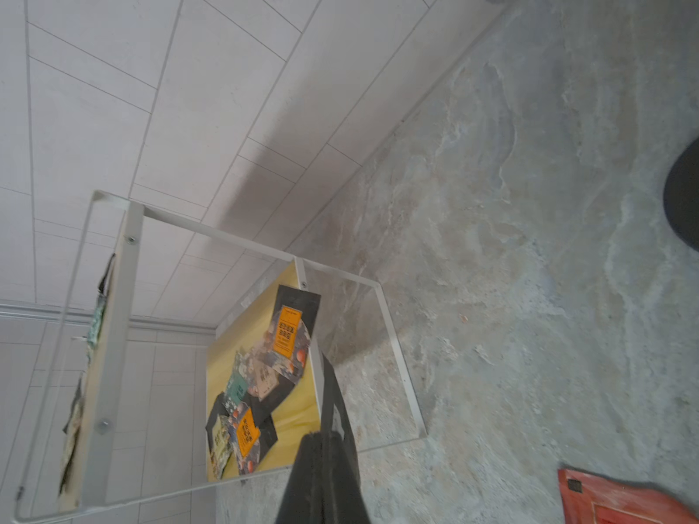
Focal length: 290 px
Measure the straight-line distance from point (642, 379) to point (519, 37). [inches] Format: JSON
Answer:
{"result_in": 14.1}
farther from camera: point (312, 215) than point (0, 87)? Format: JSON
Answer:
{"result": true}
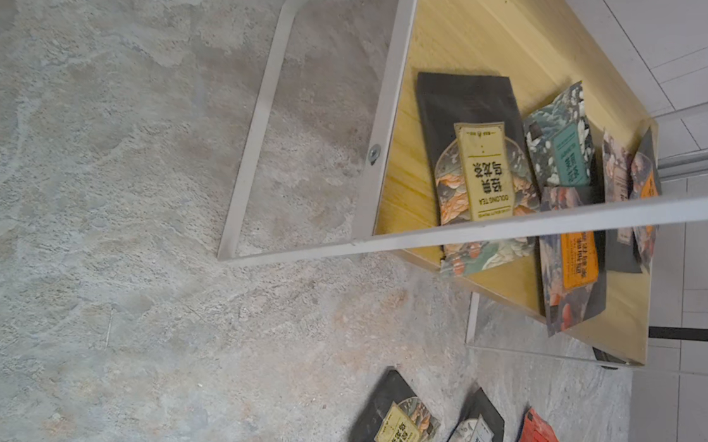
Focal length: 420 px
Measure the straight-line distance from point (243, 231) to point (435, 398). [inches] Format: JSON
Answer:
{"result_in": 9.6}
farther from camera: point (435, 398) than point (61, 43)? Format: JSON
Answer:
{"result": true}
